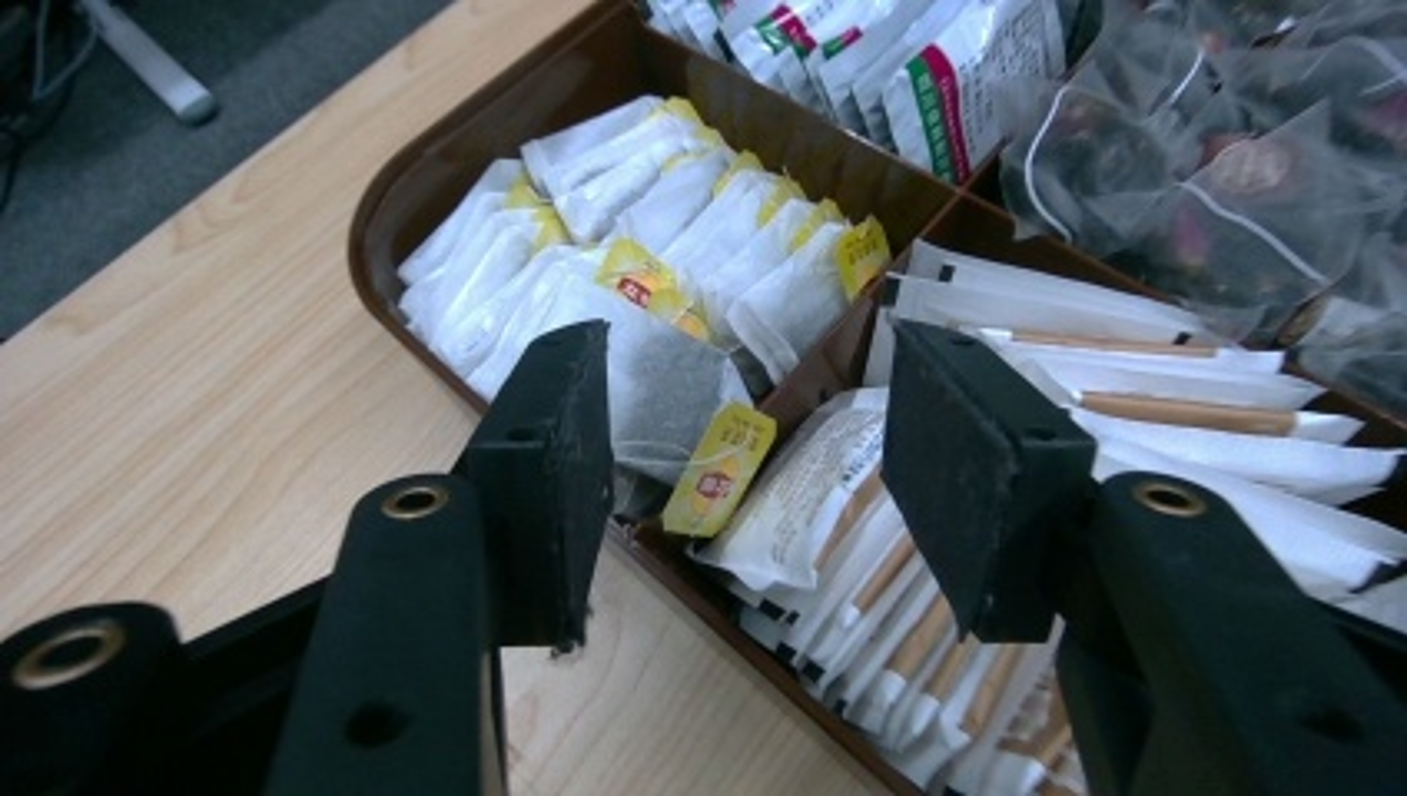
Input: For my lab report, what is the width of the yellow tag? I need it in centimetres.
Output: 1.4 centimeters.
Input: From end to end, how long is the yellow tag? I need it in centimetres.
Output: 3.3 centimeters.
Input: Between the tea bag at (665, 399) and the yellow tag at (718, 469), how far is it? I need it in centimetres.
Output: 2.4 centimeters.
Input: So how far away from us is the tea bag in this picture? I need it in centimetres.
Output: 17.8 centimeters.
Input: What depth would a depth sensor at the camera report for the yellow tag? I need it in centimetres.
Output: 16.5 centimeters.
